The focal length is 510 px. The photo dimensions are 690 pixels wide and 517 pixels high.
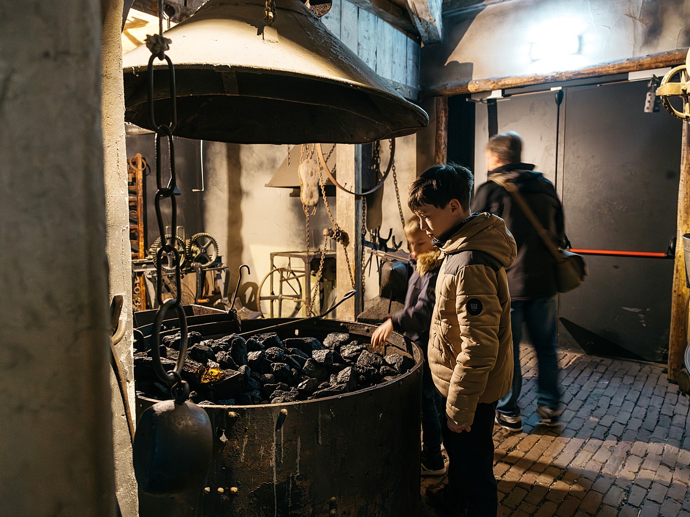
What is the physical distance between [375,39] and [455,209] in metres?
3.46

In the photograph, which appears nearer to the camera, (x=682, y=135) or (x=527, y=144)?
(x=682, y=135)

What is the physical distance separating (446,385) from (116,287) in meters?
1.33

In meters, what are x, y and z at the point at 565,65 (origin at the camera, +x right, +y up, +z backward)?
(2.23, 1.96, -5.11)

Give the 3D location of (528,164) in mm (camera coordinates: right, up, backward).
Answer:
(1231, 629, -3390)

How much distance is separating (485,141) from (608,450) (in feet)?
12.2

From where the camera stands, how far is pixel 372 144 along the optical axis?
6.30 m

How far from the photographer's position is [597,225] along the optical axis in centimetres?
536

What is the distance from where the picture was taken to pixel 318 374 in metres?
2.42

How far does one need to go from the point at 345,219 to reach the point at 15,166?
4.25m

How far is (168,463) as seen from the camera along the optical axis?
108cm

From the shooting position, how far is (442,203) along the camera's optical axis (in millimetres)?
2139

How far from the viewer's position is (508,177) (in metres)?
3.46

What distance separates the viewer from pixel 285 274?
7.71 meters

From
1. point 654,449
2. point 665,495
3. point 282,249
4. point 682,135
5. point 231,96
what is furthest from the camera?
point 282,249

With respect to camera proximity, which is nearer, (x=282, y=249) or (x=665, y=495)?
(x=665, y=495)

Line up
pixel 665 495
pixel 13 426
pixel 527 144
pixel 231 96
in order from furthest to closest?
pixel 527 144, pixel 665 495, pixel 231 96, pixel 13 426

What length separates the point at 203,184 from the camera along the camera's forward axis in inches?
314

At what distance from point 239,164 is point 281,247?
4.84 feet

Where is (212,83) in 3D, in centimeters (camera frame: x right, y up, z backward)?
(-49, 65, -192)

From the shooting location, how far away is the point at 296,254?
687 cm

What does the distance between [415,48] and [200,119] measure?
4239 mm

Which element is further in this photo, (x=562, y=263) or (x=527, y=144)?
(x=527, y=144)
